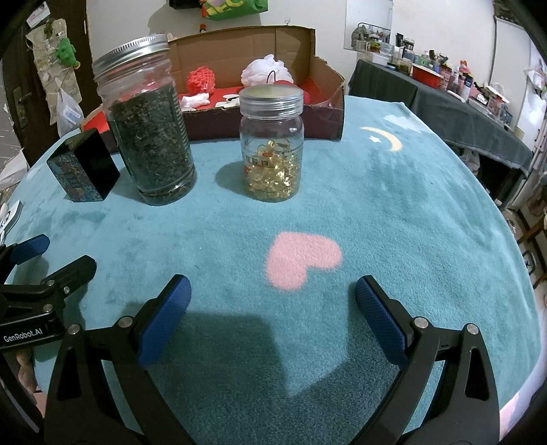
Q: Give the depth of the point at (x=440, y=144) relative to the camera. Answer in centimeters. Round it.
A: About 24 cm.
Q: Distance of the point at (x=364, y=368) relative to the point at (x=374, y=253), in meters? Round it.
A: Best guess: 0.07 m.
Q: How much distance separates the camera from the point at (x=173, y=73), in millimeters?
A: It's roughly 351 mm from the lens.
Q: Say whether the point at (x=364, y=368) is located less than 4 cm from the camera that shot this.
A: no
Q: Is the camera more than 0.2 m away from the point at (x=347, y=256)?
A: no
